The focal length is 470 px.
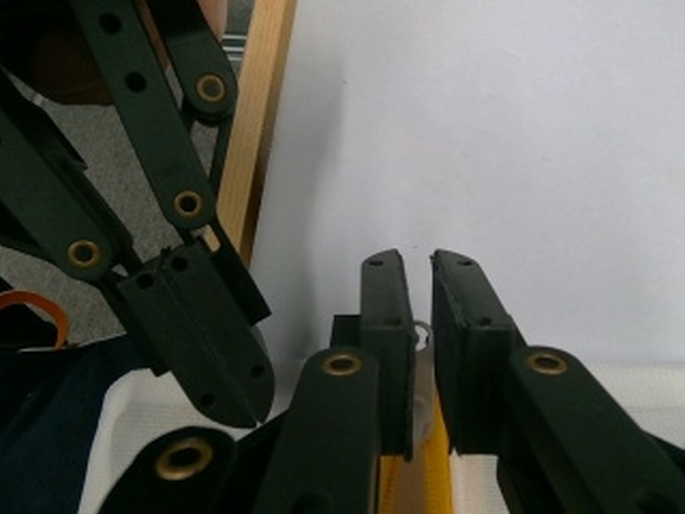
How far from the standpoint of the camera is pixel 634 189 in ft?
0.458

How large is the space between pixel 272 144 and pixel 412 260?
6.2 centimetres

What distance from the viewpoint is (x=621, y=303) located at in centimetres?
12.5

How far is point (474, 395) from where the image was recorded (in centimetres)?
6.6

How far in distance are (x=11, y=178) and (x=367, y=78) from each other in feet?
0.374

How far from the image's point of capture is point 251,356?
0.317 ft

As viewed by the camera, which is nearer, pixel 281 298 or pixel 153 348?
pixel 153 348

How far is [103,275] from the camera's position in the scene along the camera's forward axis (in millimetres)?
91

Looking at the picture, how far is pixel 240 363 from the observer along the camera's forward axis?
0.097 metres

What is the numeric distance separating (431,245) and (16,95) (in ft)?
0.324

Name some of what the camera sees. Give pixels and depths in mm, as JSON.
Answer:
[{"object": "yellow zipper", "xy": [437, 450], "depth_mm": 100}]

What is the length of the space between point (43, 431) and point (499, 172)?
0.186 meters

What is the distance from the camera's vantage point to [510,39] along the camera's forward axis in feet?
0.554

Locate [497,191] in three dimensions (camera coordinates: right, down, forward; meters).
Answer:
(0.049, -0.020, 0.142)

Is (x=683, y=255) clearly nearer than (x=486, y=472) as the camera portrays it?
No

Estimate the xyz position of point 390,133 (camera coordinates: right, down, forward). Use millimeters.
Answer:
(16, -41, 153)

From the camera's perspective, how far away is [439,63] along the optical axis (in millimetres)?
166

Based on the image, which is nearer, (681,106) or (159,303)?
(159,303)
